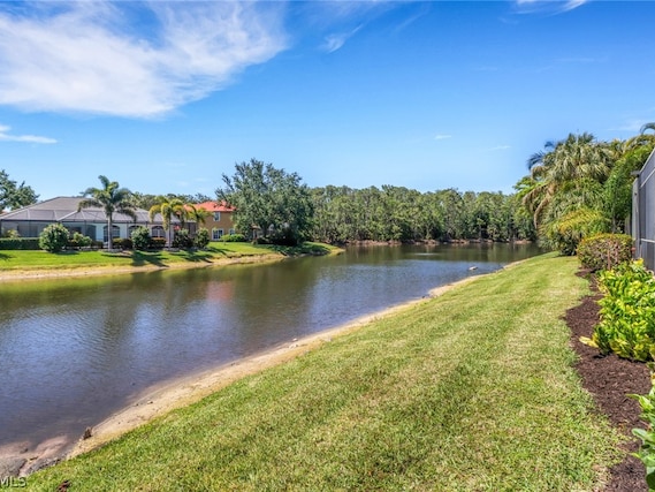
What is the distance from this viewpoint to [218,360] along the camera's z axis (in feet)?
45.2

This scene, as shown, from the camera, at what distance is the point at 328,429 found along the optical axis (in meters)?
5.91

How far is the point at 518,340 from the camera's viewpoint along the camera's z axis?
8.64 m

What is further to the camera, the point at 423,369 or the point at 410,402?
the point at 423,369

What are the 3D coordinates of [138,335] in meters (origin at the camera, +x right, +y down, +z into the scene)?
(-7.52, 3.58, 16.80)

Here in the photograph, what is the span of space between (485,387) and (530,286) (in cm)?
1113

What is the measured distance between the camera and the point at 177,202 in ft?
170

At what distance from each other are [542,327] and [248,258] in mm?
46156

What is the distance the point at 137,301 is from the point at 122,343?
923cm

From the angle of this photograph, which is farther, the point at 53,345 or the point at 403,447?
the point at 53,345

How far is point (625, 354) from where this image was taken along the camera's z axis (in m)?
6.59

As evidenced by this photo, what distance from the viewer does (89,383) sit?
1197 cm

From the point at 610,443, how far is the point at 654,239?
11.3 metres

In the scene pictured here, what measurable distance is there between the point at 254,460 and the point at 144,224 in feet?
188

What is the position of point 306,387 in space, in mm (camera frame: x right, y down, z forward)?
(-379, 2559, 7729)

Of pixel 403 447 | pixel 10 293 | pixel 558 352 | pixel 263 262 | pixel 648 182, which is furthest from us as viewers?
pixel 263 262

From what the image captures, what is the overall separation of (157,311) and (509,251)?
5700 centimetres

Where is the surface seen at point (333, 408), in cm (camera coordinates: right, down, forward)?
(8, 249, 657)

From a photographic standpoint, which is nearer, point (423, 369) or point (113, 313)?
point (423, 369)

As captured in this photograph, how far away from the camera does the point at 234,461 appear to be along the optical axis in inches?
212

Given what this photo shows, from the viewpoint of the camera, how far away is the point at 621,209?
2358 cm

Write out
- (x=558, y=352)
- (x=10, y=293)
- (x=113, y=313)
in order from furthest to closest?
(x=10, y=293) > (x=113, y=313) > (x=558, y=352)

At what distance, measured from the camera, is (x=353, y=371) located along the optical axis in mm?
8162
